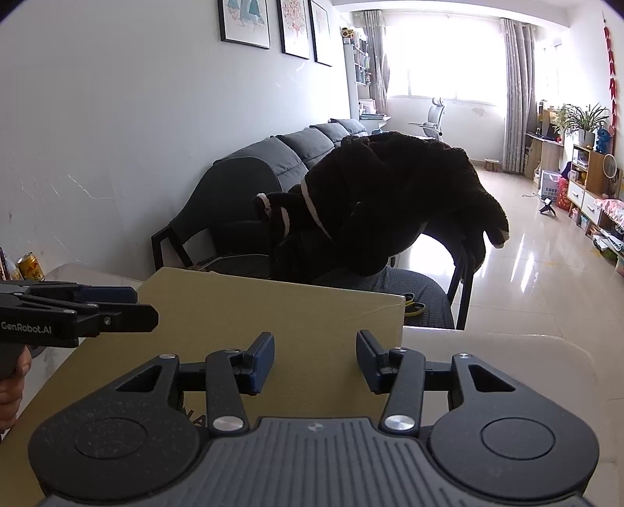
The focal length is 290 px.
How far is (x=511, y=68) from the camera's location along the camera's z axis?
2.696m

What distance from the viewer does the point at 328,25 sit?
7.557 feet

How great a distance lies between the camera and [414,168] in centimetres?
74.5

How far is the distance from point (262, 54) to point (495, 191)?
288.5 cm

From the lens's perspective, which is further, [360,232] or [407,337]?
[360,232]

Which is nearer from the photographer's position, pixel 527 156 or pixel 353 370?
pixel 353 370

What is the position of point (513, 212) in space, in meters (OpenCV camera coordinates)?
(1.985, -0.580, 2.395)

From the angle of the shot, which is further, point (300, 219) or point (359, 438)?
point (300, 219)

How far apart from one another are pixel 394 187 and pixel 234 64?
1194 mm

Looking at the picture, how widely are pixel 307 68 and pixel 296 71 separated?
0.236m

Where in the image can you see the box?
(273,312)

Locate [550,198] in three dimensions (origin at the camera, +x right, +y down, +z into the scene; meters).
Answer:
(2.708, -0.825, 2.480)

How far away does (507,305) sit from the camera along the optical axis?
54.15 inches

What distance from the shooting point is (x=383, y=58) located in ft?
11.215

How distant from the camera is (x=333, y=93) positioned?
107.71 inches

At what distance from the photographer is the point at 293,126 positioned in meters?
2.003

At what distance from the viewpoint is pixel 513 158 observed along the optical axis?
11.163 ft

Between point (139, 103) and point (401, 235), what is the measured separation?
1.028m
